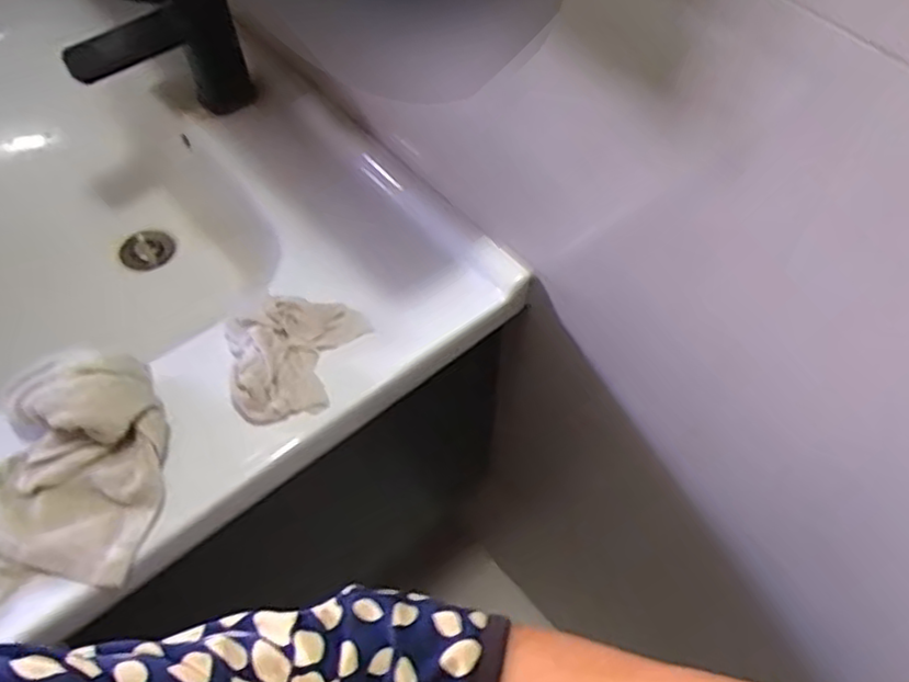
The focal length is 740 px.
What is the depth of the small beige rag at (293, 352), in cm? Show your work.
Edges: (225, 331), (369, 331)
Real span ≈ 11.8 cm
Span in pixels = 369 - 225 = 144 px
Depth = focal length * real span / span in pixels = 740 * 11.8 / 144 = 60.6 cm
